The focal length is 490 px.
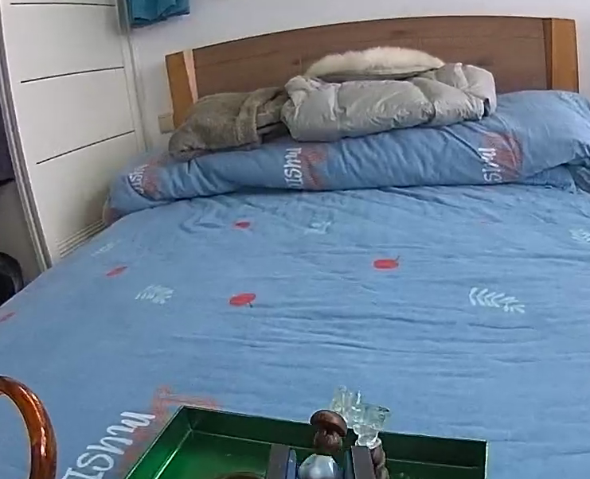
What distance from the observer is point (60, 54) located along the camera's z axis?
1623mm

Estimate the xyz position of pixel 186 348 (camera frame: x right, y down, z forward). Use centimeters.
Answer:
(-14.9, 14.7, 65.0)

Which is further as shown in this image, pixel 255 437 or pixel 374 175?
pixel 374 175

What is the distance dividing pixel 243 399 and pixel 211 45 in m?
1.686

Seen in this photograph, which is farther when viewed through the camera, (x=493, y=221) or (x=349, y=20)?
(x=349, y=20)

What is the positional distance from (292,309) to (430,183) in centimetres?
74.3

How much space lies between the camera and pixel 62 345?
2.363 feet

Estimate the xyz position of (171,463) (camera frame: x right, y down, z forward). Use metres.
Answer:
(-0.123, 0.213, 0.431)

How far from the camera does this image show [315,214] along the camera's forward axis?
3.863ft

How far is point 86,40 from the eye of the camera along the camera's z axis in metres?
1.756

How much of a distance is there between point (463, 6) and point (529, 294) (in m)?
1.354

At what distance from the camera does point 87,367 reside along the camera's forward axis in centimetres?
64.2

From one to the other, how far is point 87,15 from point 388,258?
1.666 m

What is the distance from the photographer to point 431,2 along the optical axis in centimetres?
163.3

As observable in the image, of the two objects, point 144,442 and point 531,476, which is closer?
point 531,476

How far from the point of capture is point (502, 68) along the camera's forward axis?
1576mm

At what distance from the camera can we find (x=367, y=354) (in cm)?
58.0
